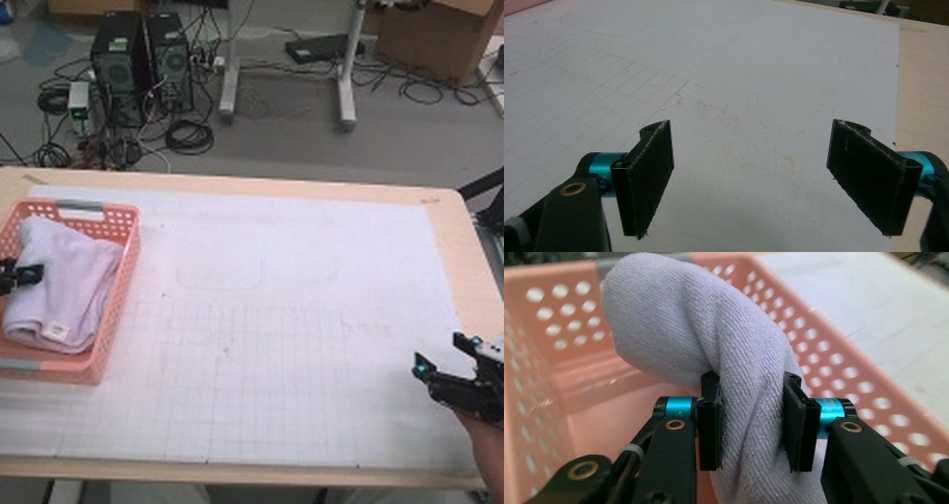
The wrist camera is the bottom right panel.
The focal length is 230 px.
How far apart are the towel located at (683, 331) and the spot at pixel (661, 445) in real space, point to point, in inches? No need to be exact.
2 in
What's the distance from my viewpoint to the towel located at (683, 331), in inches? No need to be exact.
4 in
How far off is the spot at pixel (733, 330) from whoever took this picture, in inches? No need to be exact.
4 in
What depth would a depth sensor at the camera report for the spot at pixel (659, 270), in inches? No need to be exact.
4 in
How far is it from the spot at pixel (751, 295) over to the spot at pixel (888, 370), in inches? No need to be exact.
9 in
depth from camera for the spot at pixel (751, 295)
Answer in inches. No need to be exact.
9 in
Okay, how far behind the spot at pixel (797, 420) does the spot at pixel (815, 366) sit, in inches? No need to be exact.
5 in
